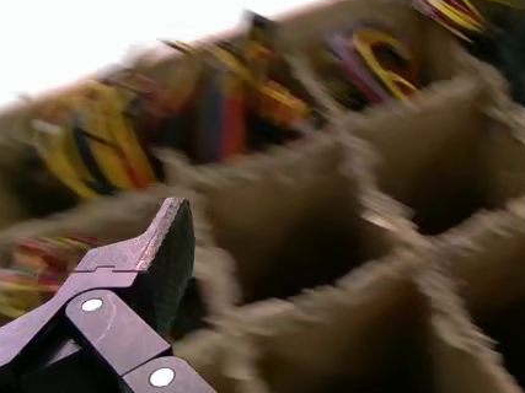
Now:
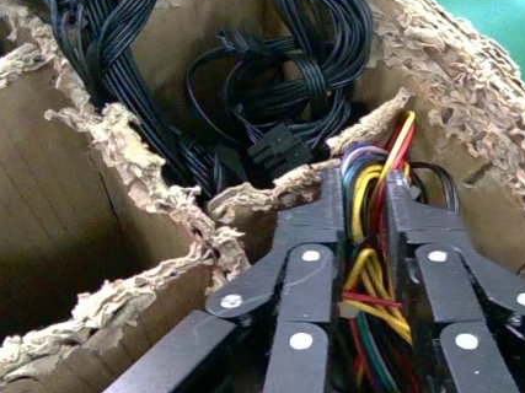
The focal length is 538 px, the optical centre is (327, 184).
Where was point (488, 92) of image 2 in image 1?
out of view
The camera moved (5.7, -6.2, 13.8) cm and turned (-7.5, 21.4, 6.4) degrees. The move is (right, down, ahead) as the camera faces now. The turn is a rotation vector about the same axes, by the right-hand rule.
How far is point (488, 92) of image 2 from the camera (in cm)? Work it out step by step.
Match in image 1: out of view, so can't triangulate
Depth by eye ≈ 17.8 cm
